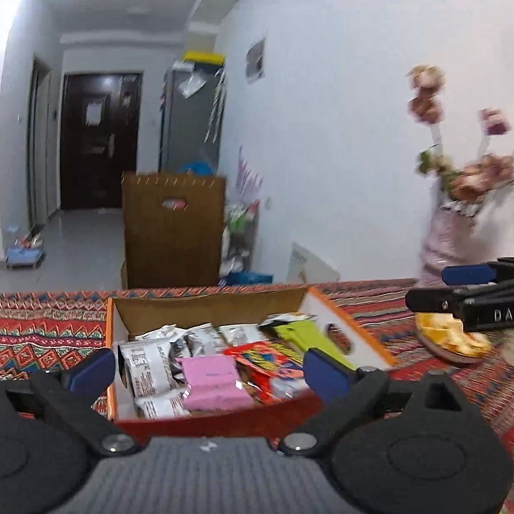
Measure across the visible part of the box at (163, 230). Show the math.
True size ≈ 37.4 cm
Edge pixels: (124, 230), (222, 230)
Size in pixels = 222 − 124 = 98 px
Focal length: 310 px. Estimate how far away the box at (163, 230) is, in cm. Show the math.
Depth = focal length × true size ÷ size in pixels = 310 × 37.4 ÷ 98 = 118.3 cm
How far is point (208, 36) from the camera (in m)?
2.83
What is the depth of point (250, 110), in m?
2.09
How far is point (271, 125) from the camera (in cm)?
179.2
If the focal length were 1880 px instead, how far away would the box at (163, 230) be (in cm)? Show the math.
Depth = focal length × true size ÷ size in pixels = 1880 × 37.4 ÷ 98 = 717.5 cm
